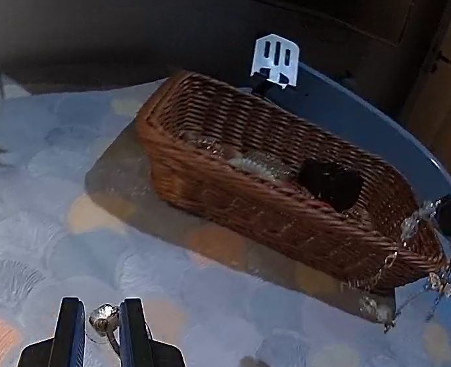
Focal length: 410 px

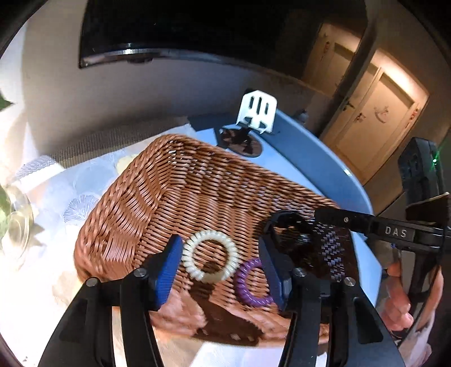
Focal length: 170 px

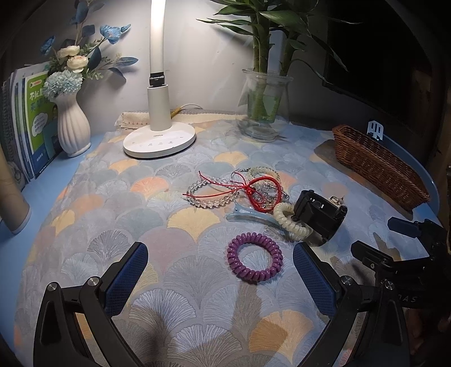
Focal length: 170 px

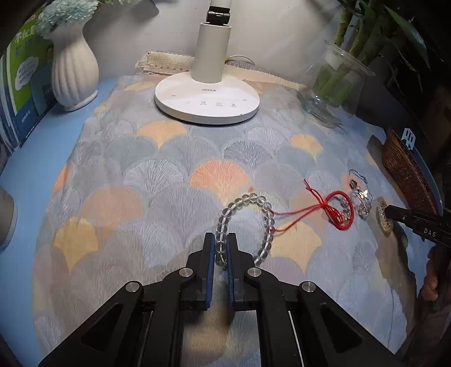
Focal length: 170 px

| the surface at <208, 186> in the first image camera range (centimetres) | 30.0 |
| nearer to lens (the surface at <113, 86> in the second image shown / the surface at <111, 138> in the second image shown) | surface at <113, 86> in the second image shown |
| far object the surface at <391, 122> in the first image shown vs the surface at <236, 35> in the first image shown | surface at <236, 35> in the first image shown |
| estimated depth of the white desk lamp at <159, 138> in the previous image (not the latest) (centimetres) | 32.3 |
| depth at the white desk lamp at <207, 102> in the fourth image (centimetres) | 20.5 |
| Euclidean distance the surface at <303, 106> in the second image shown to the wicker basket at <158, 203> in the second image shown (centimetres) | 85.4 |
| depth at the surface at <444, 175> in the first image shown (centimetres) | 52.1 |
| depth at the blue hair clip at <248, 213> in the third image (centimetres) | 19.6 |
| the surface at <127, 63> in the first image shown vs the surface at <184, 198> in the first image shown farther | surface at <127, 63> in the first image shown |
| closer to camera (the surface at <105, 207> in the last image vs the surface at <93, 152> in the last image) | surface at <105, 207> in the last image |
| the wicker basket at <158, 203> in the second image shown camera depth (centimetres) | 19.4 |
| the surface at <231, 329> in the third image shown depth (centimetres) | 10.7 |
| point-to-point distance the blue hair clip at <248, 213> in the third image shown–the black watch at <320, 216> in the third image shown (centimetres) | 8.1 |
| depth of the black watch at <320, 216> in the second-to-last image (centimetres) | 15.8 |
